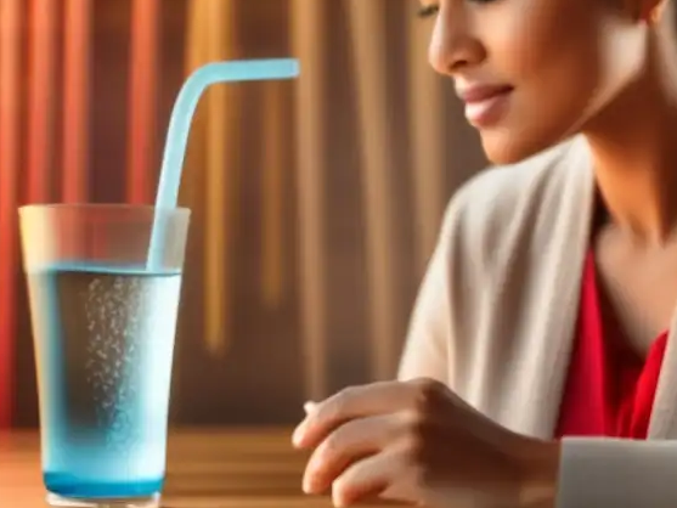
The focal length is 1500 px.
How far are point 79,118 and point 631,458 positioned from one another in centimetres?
124

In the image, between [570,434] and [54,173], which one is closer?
[570,434]

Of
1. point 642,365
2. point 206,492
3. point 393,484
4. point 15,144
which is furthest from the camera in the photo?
point 15,144

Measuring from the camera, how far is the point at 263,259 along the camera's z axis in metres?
2.02

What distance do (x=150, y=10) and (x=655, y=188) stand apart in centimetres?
88

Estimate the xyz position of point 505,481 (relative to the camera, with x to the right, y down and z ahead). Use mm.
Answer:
(98, 134, 884)

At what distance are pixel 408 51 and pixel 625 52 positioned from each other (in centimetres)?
80

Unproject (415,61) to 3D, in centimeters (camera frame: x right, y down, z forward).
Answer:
(10, -26, 202)

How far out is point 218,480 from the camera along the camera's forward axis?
47.0 inches

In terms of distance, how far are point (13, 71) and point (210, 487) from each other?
3.22ft

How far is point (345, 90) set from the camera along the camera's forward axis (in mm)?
2026

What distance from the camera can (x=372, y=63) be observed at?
201 centimetres

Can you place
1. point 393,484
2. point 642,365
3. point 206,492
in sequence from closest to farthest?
point 393,484 < point 206,492 < point 642,365

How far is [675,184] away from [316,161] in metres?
0.75

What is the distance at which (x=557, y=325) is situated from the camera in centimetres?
133

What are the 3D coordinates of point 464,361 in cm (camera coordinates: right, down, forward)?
(12, 10, 144)

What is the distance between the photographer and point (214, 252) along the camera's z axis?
201 cm

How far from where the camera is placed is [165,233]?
940mm

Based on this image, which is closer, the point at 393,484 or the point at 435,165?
the point at 393,484

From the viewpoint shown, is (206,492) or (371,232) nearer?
(206,492)

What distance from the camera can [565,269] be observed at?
1360 millimetres

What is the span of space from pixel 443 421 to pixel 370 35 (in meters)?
1.17

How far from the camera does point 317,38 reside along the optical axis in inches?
78.3
